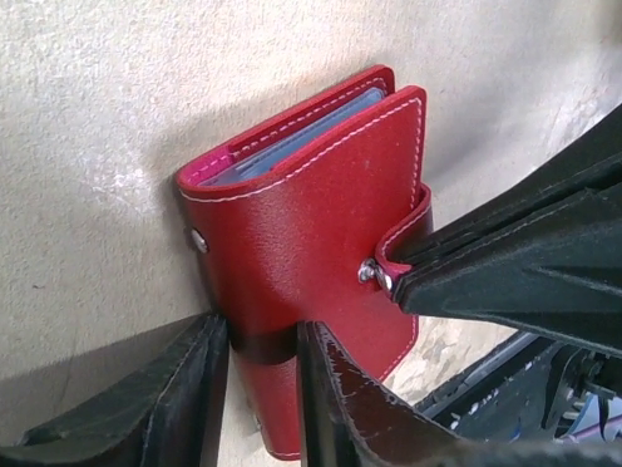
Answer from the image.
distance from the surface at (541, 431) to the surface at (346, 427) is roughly 42.9 centimeters
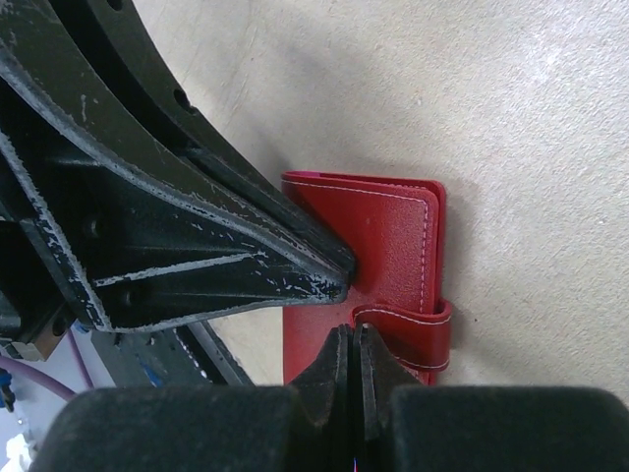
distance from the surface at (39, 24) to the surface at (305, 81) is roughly 10.0 centimeters
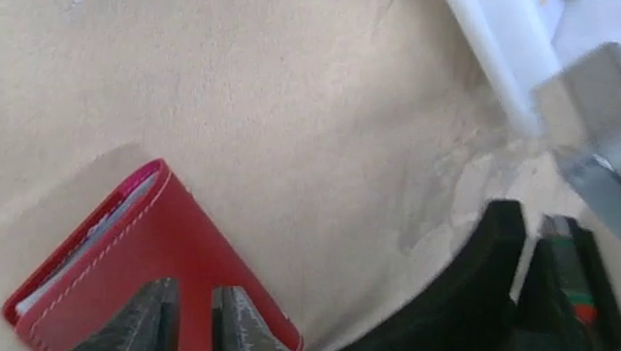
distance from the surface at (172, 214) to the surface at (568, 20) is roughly 24.2 centimeters
